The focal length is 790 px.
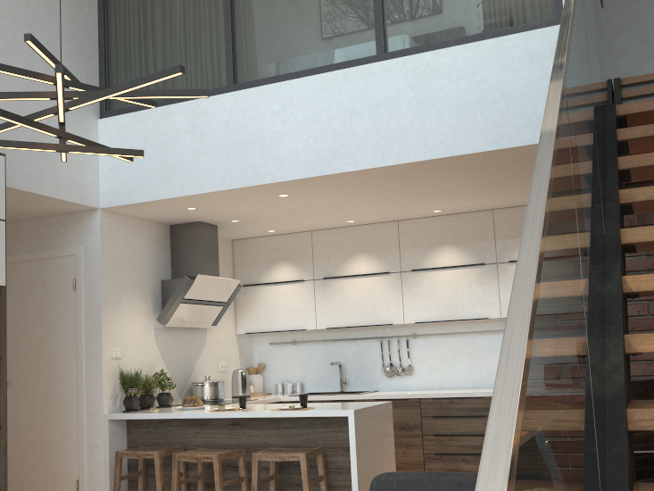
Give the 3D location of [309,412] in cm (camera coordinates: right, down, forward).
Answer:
(-12, 110, 516)

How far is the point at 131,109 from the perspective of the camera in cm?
600

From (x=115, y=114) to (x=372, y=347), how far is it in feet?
10.6

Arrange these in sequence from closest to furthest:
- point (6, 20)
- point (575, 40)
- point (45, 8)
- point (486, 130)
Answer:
point (575, 40) → point (486, 130) → point (6, 20) → point (45, 8)

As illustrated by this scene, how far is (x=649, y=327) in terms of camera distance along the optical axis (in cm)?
445

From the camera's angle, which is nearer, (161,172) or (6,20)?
(6,20)

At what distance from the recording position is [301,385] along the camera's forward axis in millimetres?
7715

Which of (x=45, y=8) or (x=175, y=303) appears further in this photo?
(x=175, y=303)

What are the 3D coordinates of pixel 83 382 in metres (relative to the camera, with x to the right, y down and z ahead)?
(-1.83, 1.03, 5.86)

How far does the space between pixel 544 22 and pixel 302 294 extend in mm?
3573

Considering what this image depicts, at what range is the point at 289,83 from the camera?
18.0 feet

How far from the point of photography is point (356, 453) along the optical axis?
16.4 feet

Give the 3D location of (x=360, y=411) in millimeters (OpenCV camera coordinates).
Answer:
(221, 1084, 5164)

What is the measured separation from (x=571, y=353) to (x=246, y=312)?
6613 mm

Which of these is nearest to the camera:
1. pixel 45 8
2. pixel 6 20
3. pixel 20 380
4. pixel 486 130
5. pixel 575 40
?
pixel 575 40

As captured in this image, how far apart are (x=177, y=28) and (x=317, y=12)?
3.74 ft

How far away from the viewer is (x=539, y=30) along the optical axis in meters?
4.87

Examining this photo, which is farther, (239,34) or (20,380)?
(20,380)

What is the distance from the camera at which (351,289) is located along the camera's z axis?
7.36 m

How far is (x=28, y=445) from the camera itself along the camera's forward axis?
19.7 feet

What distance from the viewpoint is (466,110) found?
4986mm

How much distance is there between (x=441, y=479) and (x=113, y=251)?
3.53 metres

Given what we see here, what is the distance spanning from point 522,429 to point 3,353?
4295mm
